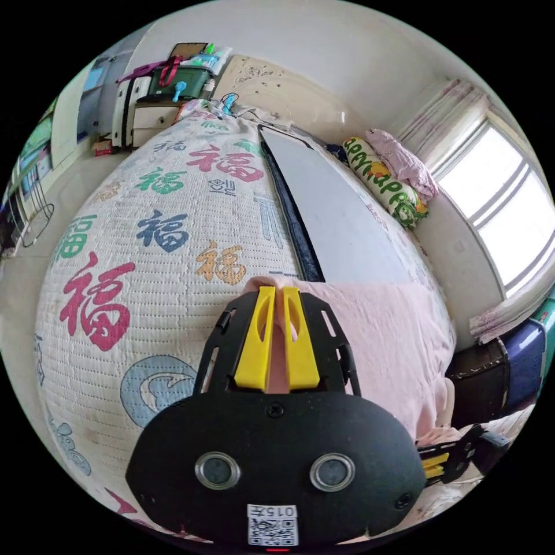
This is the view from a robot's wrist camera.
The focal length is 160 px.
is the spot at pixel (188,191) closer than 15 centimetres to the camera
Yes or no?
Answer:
no
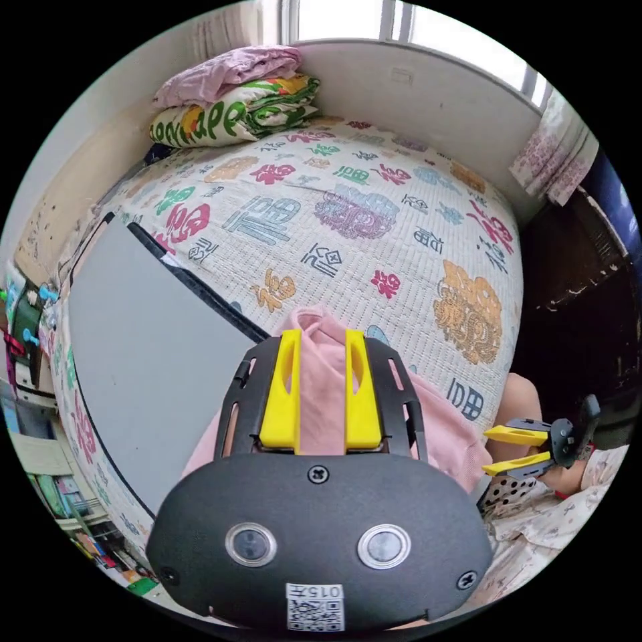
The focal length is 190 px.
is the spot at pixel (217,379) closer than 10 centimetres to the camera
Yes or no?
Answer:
no
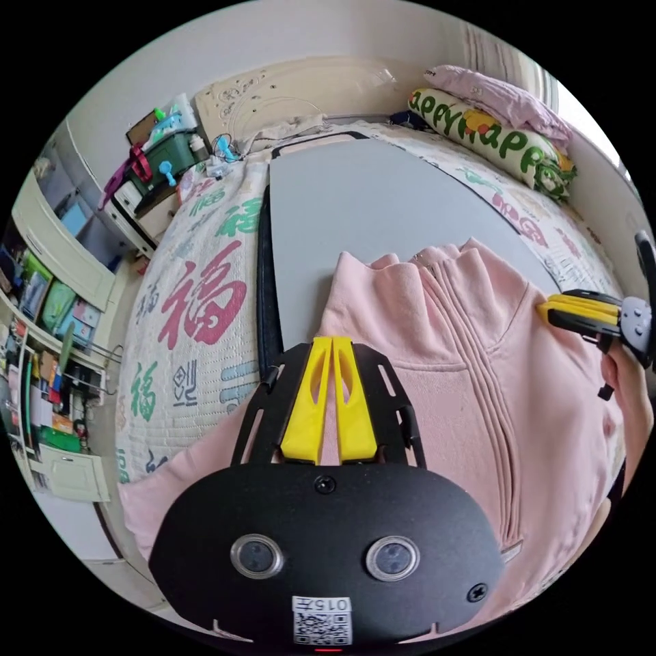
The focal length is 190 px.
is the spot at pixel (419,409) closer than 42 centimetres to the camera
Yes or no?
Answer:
yes
